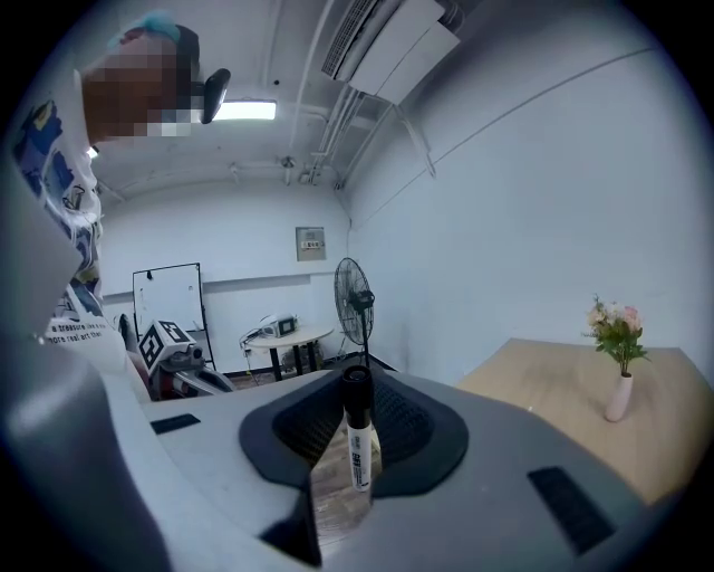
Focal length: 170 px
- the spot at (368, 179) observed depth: 2.1 m
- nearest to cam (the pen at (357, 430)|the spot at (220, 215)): The pen at (357, 430)
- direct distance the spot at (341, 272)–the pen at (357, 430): 1.5 m
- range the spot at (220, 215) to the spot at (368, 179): 2.2 m
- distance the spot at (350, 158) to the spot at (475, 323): 2.7 m
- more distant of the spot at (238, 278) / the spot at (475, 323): The spot at (238, 278)
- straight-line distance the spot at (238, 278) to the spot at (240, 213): 1.0 m
